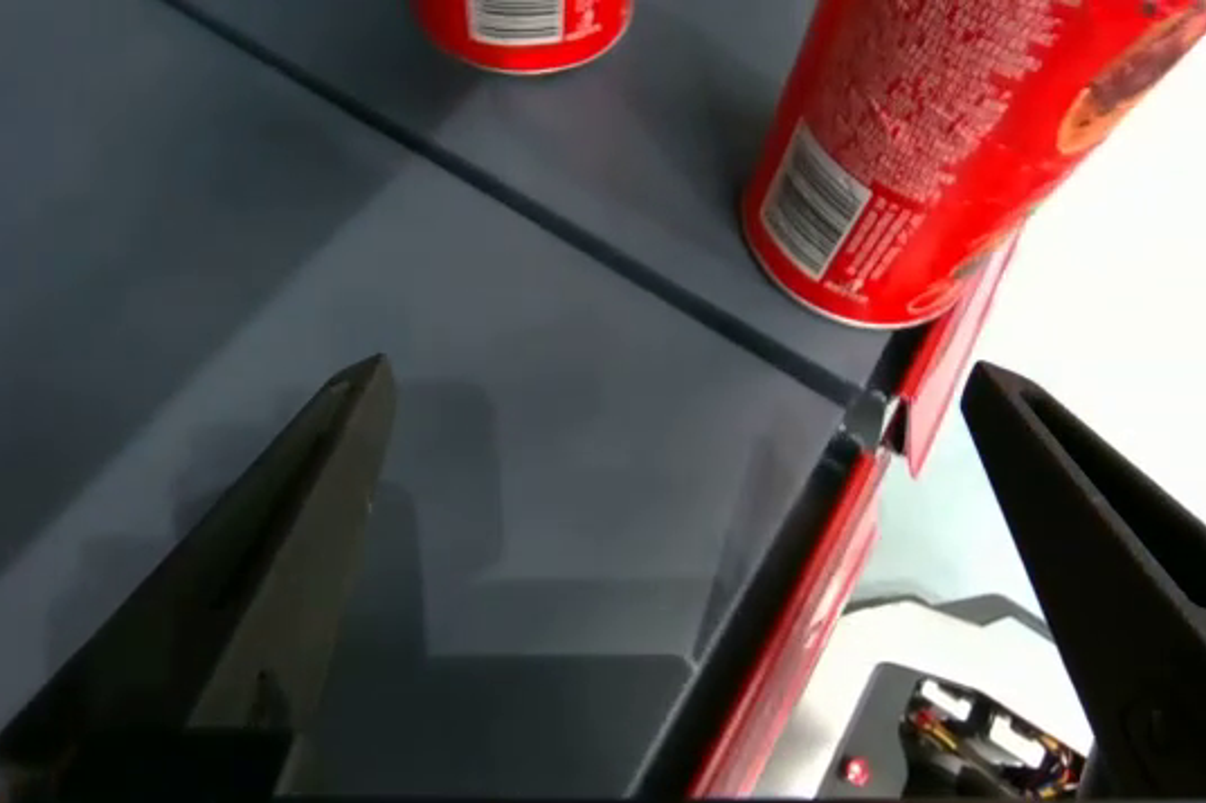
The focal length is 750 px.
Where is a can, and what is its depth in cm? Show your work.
Location: (523, 37)
Edges: (430, 37), (619, 37)
Size in the image = 619 - 430 = 189 px
Real size: about 5.5 cm
Depth = focal length * real size / size in the image = 750 * 5.5 / 189 = 21.8 cm
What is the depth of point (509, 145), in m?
0.212
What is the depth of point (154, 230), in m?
0.191
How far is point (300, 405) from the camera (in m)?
0.176
